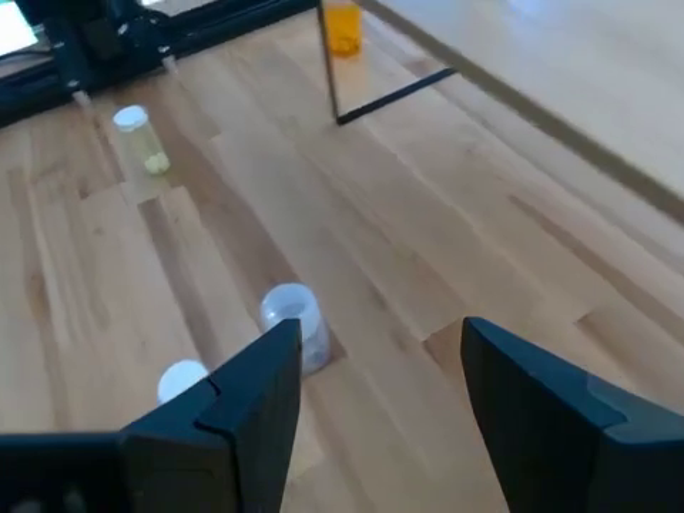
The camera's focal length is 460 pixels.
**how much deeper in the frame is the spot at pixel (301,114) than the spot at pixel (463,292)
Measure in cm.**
approx. 14.2cm

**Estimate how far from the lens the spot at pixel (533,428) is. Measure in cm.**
approx. 7.4cm

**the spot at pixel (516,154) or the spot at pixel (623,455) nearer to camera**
the spot at pixel (623,455)

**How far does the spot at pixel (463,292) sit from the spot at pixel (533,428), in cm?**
approx. 25.6cm

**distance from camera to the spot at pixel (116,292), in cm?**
approx. 35.6cm

